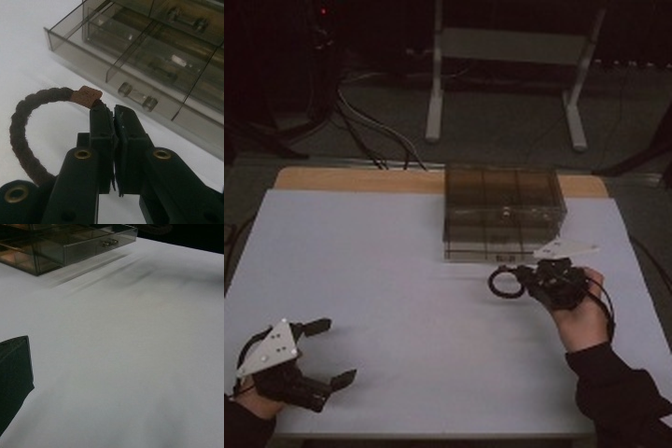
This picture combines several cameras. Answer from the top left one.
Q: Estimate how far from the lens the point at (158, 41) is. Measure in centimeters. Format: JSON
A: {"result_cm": 22.0}
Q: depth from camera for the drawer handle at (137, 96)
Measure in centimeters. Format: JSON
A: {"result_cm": 18.5}
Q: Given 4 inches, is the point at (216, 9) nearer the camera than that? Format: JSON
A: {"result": false}
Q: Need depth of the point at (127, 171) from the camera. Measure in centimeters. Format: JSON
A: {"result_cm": 7.9}
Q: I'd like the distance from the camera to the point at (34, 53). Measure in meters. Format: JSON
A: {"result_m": 0.263}
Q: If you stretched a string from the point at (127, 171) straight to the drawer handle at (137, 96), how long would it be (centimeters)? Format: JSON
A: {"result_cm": 11.4}
